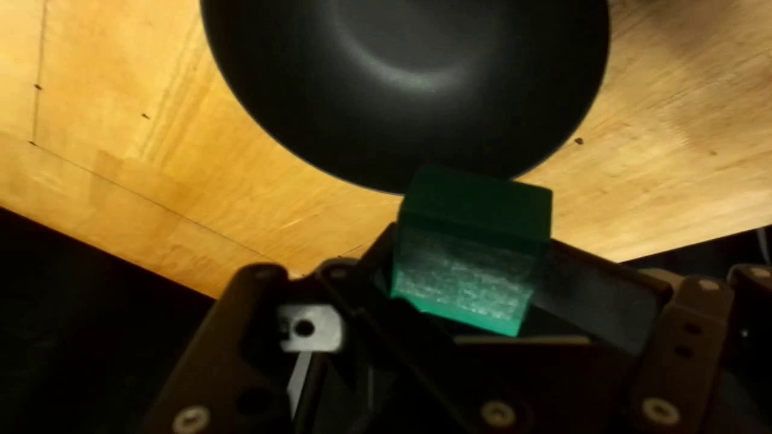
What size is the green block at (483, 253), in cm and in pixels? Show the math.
Physical size: about 4.1 cm
Edges: (395, 235), (539, 265)
Size in the image = sqrt((539 - 395)^2 + (265 - 235)^2) = 147 px
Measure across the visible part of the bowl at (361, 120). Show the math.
Physical size: about 18.1 cm
Edges: (236, 97), (595, 97)
Size in the image = 595 - 236 = 359 px
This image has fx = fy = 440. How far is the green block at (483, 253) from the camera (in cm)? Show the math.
Distance from the camera = focal length * physical size / size in the image = 440 * 4.1 / 147 = 12.3 cm
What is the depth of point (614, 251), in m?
0.413
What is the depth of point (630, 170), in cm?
33.2
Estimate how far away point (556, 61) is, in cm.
23.2
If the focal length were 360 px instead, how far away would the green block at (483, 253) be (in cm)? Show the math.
Distance from the camera = focal length * physical size / size in the image = 360 * 4.1 / 147 = 10.0 cm
